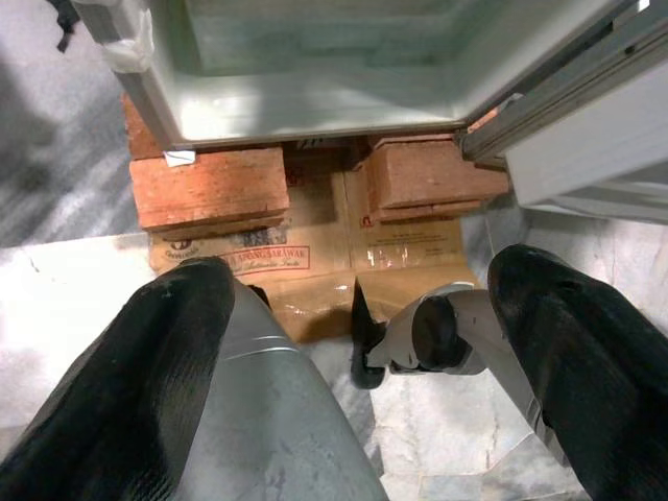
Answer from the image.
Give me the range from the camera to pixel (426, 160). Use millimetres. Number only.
629

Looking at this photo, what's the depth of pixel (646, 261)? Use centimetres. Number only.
94.7

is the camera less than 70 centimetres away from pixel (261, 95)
Yep.

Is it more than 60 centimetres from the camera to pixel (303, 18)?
Nope.

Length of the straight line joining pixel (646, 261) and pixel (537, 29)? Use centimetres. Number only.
75.1

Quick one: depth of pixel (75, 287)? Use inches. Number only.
26.3

